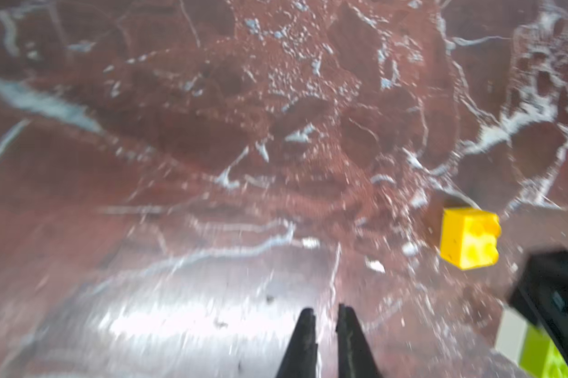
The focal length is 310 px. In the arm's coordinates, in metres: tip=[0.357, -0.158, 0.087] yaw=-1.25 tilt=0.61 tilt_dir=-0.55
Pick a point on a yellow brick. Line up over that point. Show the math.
Yellow brick: pixel (471, 226)
Spot straight below the gripper: (260, 238)
Gap right in the picture ≈ 0.132 m
Gap up in the picture ≈ -0.008 m (measured parallel to the ground, though from here the point appears above the landing spot)
Picture right, in the arm's axes = (cos(yaw), sin(yaw)) = (cos(-1.25), sin(-1.25)) = (0.315, -0.949)
Picture up, in the arm's axes = (-sin(yaw), cos(yaw)) = (0.949, 0.315)
Move = gap right · picture right + gap up · picture up = 0.132 · (0.315, -0.949) + (-0.008) · (0.949, 0.315) = (0.034, -0.128) m
Goal = tip + move = (0.357, -0.158) + (0.034, -0.128) = (0.391, -0.286) m
Distance to move = √(0.034² + (-0.128)²) = 0.132 m
Lined up to begin with (within 0.02 m)? 0.132 ≥ 0.02, so no
